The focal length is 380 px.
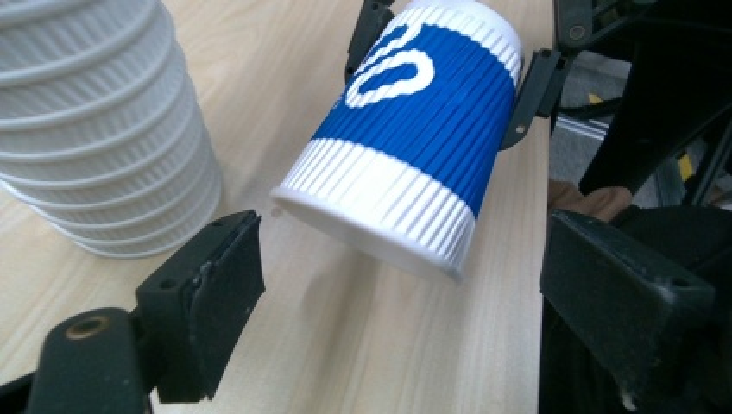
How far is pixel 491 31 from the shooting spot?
0.13 meters

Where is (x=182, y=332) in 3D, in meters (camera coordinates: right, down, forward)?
(-0.032, 0.022, 0.065)

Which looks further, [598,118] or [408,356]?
[598,118]

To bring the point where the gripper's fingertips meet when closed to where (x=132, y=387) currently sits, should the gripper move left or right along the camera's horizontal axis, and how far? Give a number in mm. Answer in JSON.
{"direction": "left", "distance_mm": 41}

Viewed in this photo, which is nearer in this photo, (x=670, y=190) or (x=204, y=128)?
(x=204, y=128)

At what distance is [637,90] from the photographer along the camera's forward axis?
0.36 m

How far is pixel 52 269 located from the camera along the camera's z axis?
17.2 centimetres

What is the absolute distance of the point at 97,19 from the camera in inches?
3.84

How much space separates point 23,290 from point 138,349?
15.5cm

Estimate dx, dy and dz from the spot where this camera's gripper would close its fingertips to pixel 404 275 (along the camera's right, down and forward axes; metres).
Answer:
(0.010, 0.028, 0.082)

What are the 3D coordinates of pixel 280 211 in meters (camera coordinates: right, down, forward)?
(-0.047, 0.002, 0.205)

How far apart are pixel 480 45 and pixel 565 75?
0.126 ft

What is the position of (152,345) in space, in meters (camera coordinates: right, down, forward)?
(-0.037, 0.024, 0.065)

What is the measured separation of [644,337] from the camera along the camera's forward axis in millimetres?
59

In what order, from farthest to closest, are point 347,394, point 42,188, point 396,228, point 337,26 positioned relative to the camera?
point 337,26
point 347,394
point 42,188
point 396,228

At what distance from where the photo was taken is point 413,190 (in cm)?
10.9

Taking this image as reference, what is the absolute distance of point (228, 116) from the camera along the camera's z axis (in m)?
0.23

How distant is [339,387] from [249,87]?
19.4 cm

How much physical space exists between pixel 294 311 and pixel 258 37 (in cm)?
20.9

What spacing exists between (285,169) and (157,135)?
8.9 cm

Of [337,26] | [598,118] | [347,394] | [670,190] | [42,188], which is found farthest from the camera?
[598,118]

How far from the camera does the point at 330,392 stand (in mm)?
163

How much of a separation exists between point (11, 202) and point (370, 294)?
0.18 metres

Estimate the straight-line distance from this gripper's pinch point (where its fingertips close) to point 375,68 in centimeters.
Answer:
5.8

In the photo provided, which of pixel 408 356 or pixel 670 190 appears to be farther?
pixel 670 190

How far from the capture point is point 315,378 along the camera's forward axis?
0.540ft

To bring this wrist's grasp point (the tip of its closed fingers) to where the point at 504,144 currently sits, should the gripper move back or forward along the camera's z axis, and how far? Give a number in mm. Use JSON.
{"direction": "forward", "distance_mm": 29}
